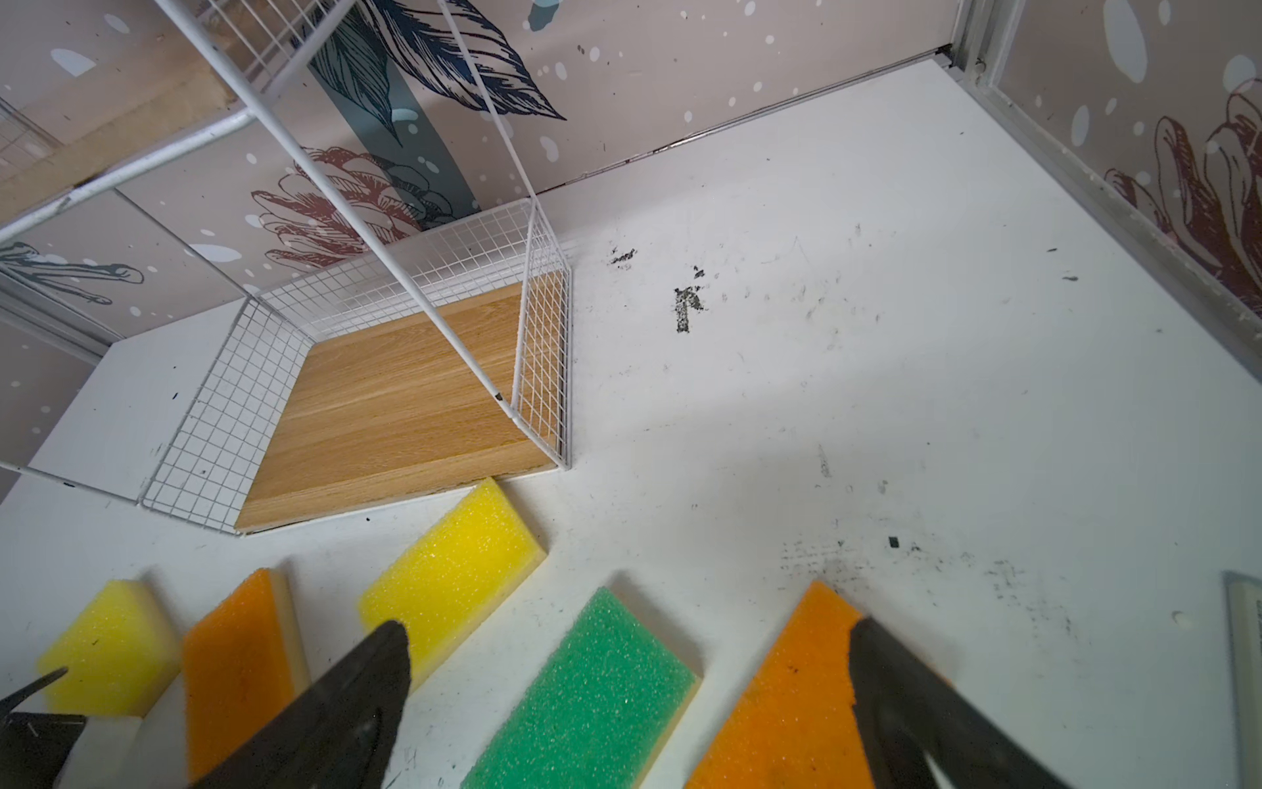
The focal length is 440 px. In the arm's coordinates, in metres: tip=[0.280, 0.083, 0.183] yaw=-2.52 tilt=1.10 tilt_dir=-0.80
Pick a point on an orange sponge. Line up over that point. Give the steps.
Orange sponge: pixel (786, 741)
Going straight down, the gripper lands at: (717, 687)
Offset right in the picture ≈ 0.031 m
Offset up in the picture ≈ -0.021 m
Picture right, in the arm's axes = (cos(yaw), sin(yaw)) = (cos(-2.52), sin(-2.52)) = (-0.813, -0.582)
Picture up, in the arm's axes = (-sin(yaw), cos(yaw)) = (0.582, -0.813)
Move = offset right · picture right + offset up · picture up = 0.031 · (-0.813, -0.582) + (-0.021) · (0.582, -0.813) = (-0.037, -0.001) m
New position = tip + move = (0.280, 0.083) + (-0.037, -0.001) = (0.243, 0.082) m
Distance to move = √((-0.037)² + (-0.001)²) = 0.037 m
Lined up before moving (within 0.02 m)? 0.037 ≥ 0.02, so no
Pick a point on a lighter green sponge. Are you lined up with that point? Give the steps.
Lighter green sponge: pixel (585, 732)
Going straight down, the gripper lands at: (717, 687)
Offset right in the picture ≈ -0.066 m
Offset up in the picture ≈ -0.018 m
Picture right, in the arm's axes = (cos(yaw), sin(yaw)) = (cos(-2.52), sin(-2.52)) = (-0.813, -0.582)
Picture up, in the arm's axes = (-sin(yaw), cos(yaw)) = (0.582, -0.813)
Move = offset right · picture right + offset up · picture up = -0.066 · (-0.813, -0.582) + (-0.018) · (0.582, -0.813) = (0.043, 0.053) m
New position = tip + move = (0.280, 0.083) + (0.043, 0.053) = (0.323, 0.136) m
Distance to move = √(0.043² + 0.053²) = 0.068 m
Lined up (within 0.02 m)? 0.068 ≥ 0.02, so no
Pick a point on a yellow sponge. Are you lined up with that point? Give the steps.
Yellow sponge: pixel (453, 576)
Going straight down, the gripper lands at: (717, 687)
Offset right in the picture ≈ -0.159 m
Offset up in the picture ≈ 0.058 m
Picture right, in the arm's axes = (cos(yaw), sin(yaw)) = (cos(-2.52), sin(-2.52)) = (-0.813, -0.582)
Picture up, in the arm's axes = (-sin(yaw), cos(yaw)) = (0.582, -0.813)
Move = offset right · picture right + offset up · picture up = -0.159 · (-0.813, -0.582) + 0.058 · (0.582, -0.813) = (0.163, 0.045) m
New position = tip + move = (0.280, 0.083) + (0.163, 0.045) = (0.443, 0.128) m
Distance to move = √(0.163² + 0.045²) = 0.169 m
Lined up (within 0.02 m)? 0.169 ≥ 0.02, so no
